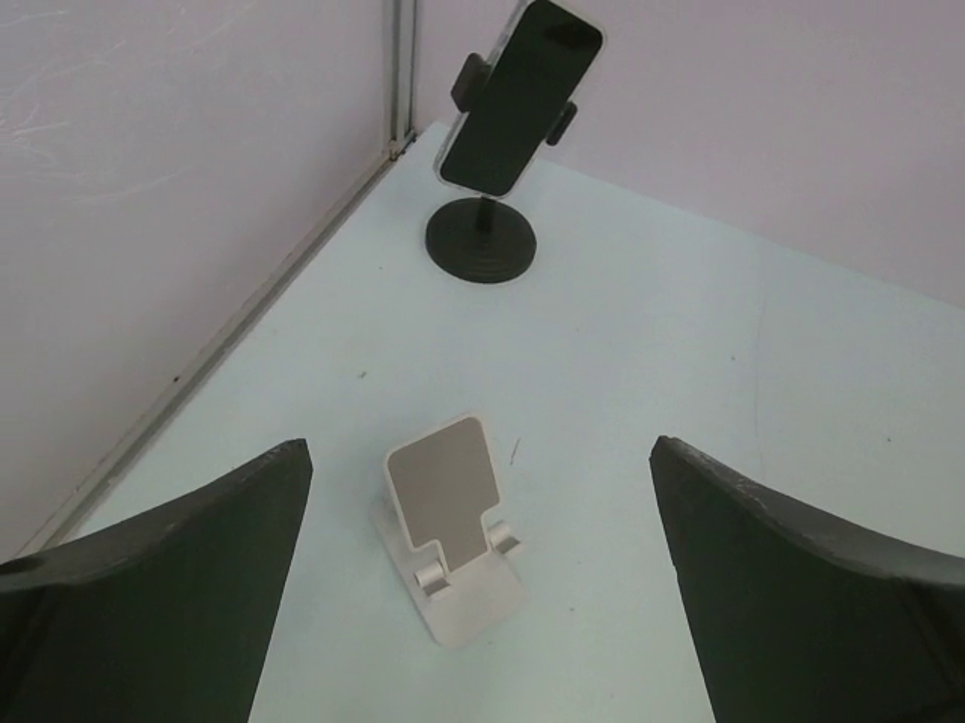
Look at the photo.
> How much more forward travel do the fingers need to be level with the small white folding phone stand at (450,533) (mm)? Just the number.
63
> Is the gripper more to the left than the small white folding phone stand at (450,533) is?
no
